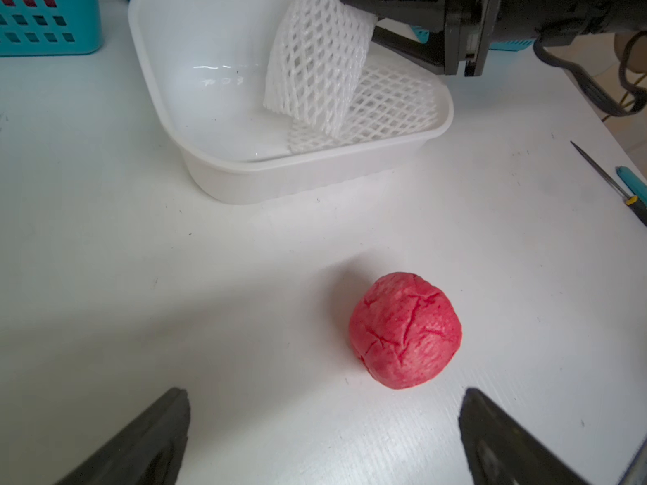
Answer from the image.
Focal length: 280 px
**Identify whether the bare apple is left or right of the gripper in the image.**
right

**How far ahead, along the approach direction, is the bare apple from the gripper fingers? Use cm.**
6.3 cm

